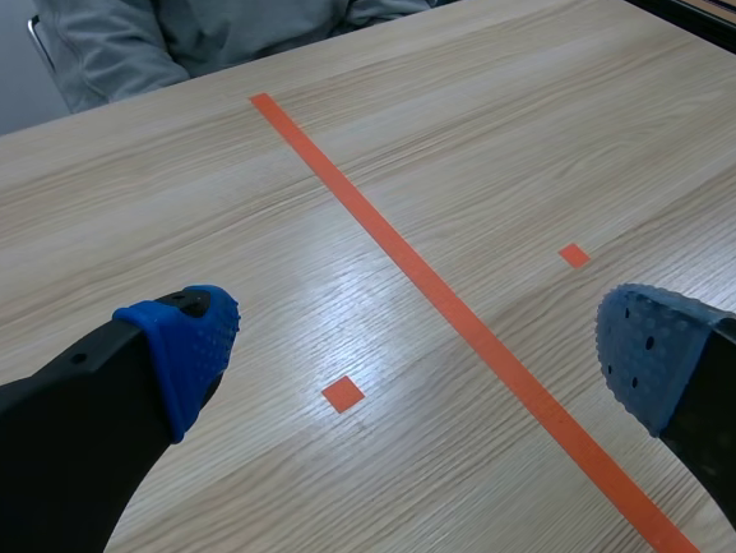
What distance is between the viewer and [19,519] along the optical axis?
63mm

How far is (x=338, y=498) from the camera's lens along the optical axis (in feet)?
0.92

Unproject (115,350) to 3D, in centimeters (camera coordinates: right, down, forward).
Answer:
(-3.9, 1.2, 7.8)

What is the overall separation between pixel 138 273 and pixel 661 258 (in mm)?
408

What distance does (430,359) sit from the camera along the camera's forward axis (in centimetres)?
33.7

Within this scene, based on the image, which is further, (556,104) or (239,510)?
(556,104)

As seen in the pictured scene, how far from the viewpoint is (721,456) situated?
78 millimetres

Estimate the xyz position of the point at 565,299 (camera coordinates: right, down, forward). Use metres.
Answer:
(0.147, 0.017, 0.369)

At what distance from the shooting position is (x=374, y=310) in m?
0.36

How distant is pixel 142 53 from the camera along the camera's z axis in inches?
24.99

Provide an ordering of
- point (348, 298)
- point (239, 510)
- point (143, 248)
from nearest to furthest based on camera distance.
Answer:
1. point (239, 510)
2. point (348, 298)
3. point (143, 248)

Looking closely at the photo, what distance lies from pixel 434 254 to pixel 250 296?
0.14 meters

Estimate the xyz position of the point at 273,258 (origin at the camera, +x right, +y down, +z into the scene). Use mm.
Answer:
(-73, -14, 390)

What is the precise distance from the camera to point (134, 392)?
8.2cm

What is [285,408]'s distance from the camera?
1.033 ft

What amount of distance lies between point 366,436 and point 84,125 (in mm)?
410

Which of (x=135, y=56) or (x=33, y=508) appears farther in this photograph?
(x=135, y=56)

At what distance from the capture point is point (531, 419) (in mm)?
311

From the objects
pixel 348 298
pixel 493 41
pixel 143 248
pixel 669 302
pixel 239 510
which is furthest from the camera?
pixel 493 41

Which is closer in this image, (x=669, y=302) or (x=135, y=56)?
(x=669, y=302)

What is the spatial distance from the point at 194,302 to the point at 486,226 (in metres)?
0.34

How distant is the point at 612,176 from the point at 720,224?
9.6 centimetres

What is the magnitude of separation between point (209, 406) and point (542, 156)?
363 mm
